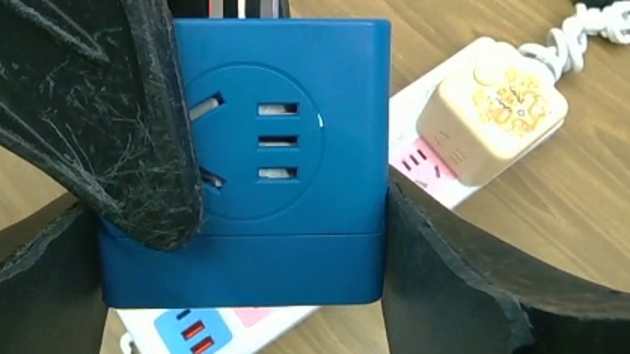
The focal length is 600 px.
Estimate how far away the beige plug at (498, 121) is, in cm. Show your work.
Actual span ≈ 5.6 cm
Edges: (459, 70), (523, 154)
Apparent span = √((523 - 459)² + (154 - 70)²) = 106 px
Depth = focal length × actual span / apparent span = 600 × 5.6 / 106 = 31.7 cm
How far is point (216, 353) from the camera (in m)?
0.327
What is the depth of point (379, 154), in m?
0.119
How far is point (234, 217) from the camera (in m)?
0.120
